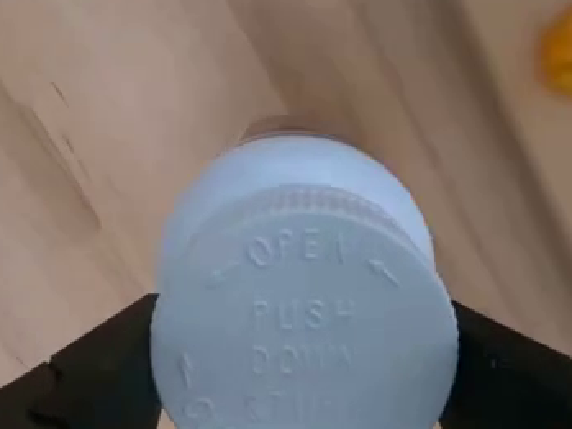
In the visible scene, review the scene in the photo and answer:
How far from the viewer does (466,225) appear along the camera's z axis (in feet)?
0.907

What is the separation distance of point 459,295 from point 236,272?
9.05 inches

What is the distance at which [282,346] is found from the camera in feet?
0.274

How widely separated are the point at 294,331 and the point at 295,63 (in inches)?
7.59

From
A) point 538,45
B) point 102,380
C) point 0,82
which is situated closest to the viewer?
point 102,380

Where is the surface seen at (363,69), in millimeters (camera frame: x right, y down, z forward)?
(36, -68, 255)

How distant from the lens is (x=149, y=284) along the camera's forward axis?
0.915 ft

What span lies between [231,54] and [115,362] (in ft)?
0.665

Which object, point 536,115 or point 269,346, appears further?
point 536,115

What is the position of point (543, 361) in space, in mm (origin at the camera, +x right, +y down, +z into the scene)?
(36, 21, 76)

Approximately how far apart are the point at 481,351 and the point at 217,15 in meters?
0.209

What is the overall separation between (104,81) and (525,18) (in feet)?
0.604

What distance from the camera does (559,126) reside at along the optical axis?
8.68 inches

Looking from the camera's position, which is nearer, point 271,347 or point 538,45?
point 271,347

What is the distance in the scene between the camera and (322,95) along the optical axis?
0.258m

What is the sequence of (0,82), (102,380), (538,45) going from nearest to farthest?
(102,380), (538,45), (0,82)

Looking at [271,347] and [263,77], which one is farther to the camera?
[263,77]

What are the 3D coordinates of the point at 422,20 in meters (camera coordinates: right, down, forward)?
(0.062, -0.089, 0.251)

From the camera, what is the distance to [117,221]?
10.63 inches

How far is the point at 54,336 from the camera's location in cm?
28.5

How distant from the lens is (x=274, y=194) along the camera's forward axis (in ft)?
0.277

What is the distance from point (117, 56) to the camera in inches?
9.82
